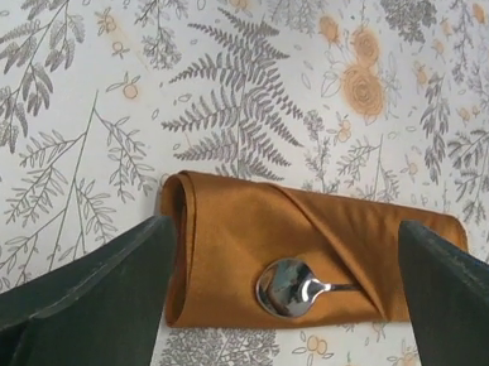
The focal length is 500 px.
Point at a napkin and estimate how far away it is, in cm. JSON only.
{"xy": [238, 225], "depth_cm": 28.0}
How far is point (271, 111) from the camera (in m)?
0.342
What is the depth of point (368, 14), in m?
0.421
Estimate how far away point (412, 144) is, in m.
0.418
